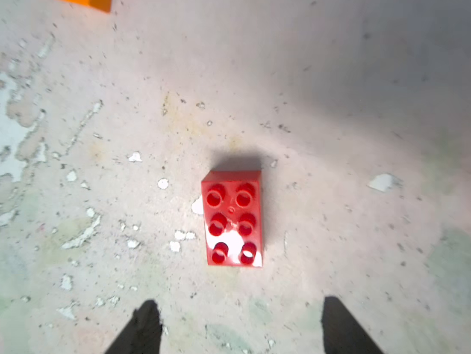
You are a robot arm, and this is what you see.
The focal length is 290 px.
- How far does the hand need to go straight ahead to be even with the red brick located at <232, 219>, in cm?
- 5.8 centimetres in the pointing direction.
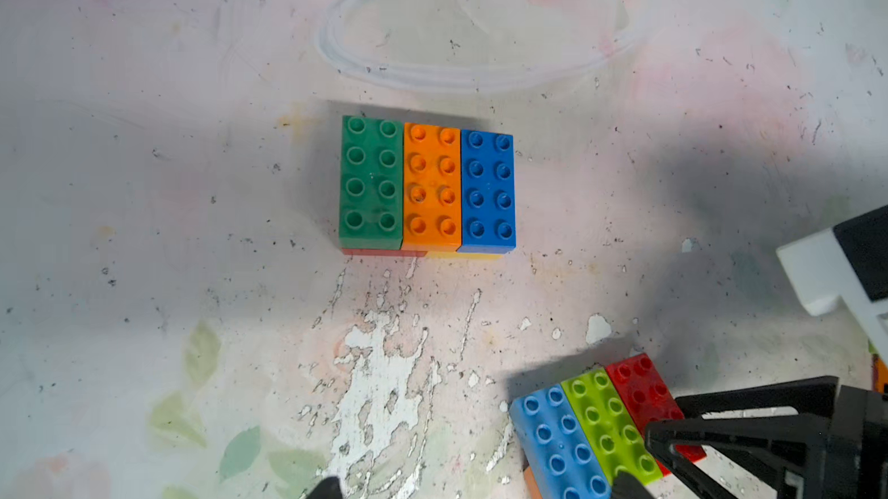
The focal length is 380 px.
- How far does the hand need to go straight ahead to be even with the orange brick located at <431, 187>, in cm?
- 14.3 centimetres in the pointing direction.
